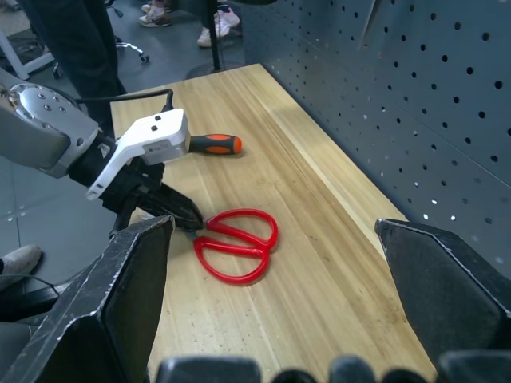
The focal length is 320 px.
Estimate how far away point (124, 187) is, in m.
0.287
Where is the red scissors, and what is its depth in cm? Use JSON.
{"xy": [261, 246], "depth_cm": 31.2}
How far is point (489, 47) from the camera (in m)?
0.222
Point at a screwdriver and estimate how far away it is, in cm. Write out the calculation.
Location: (210, 144)
Opposite edges: (215, 134), (215, 154)
Size in the image = 154 - 134 = 20 px
Physical size: about 2.7 cm
Depth = focal length * physical size / size in the image = 320 * 2.7 / 20 = 43.2 cm
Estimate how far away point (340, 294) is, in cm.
27.8
